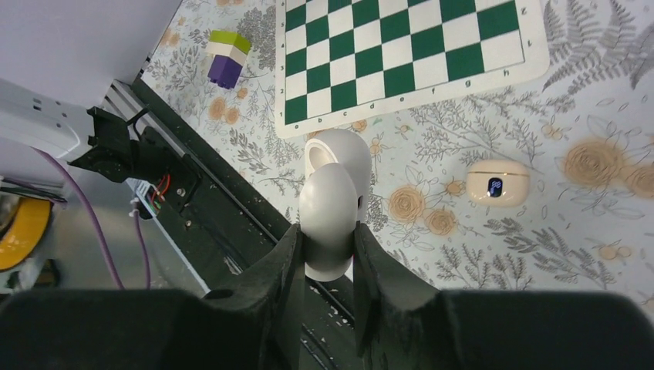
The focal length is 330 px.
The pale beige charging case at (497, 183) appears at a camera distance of 30.7 cm.
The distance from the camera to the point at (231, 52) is 51.2 cm.
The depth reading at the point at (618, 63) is 29.7 cm.
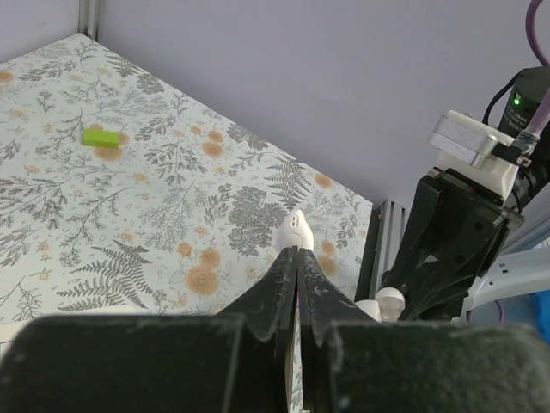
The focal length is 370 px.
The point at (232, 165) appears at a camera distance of 70.5 cm.
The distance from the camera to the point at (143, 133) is 67.0 cm.
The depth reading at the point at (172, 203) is 59.6 cm.
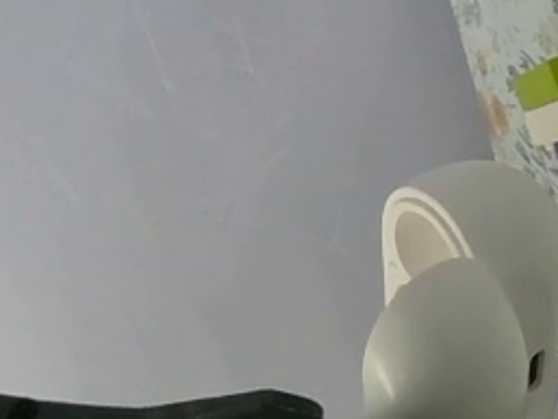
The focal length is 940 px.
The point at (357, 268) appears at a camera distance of 82.8 cm.
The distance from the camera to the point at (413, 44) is 78.8 cm.
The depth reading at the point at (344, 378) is 85.1 cm.
